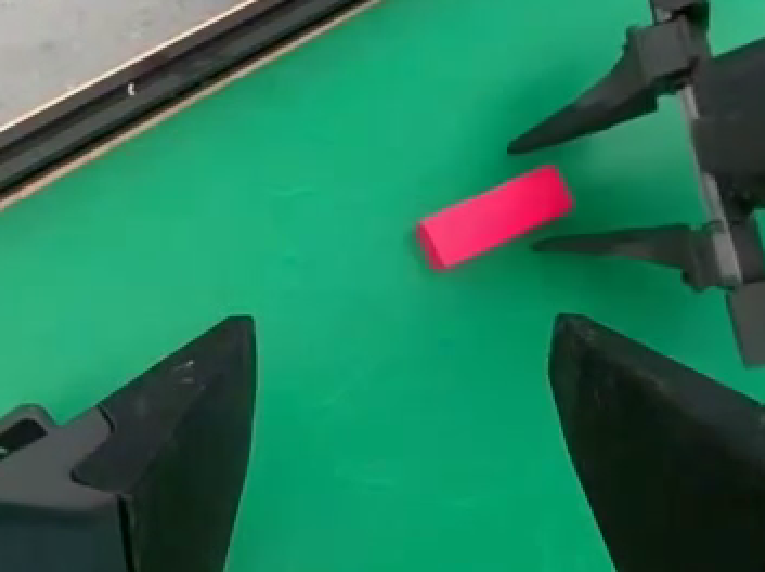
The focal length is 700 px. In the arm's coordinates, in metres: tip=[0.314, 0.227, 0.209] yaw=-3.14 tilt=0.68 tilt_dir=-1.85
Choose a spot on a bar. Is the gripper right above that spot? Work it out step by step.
Bar: at (495, 219)
Where the gripper would land: (260, 413)
Offset right in the image ≈ 0.105 m
Offset up in the image ≈ 0.088 m
Image right, in the arm's axes = (cos(yaw), sin(yaw)) = (cos(-3.14), sin(-3.14)) = (-1.000, -0.002)
Image up, in the arm's axes = (-sin(yaw), cos(yaw)) = (0.002, -1.000)
Move = offset right · image right + offset up · image up = 0.105 · (-1.000, -0.002) + 0.088 · (0.002, -1.000) = (-0.105, -0.088) m
New position = tip + move = (0.314, 0.227) + (-0.105, -0.088) = (0.209, 0.139) m
Distance to move = √((-0.105)² + (-0.088)²) = 0.137 m
Lined up (within 0.02 m)? 0.137 ≥ 0.02, so no
